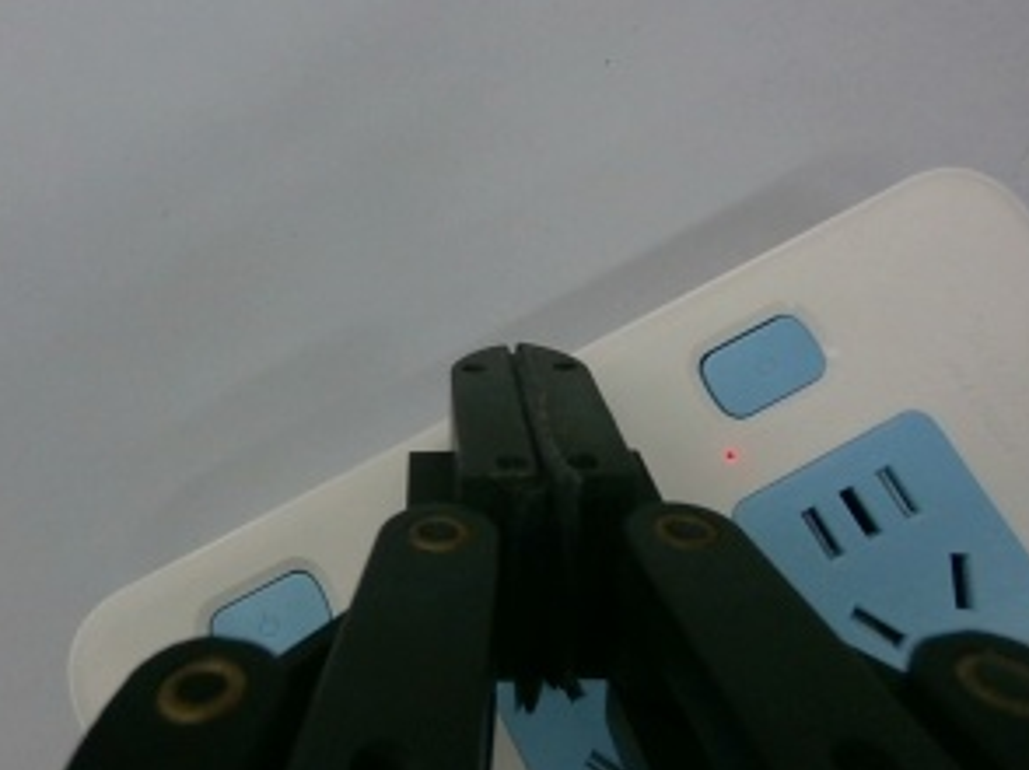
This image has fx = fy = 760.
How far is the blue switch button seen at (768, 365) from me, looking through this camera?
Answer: Around 116 mm.
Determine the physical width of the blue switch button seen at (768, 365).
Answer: It's about 11 mm across.
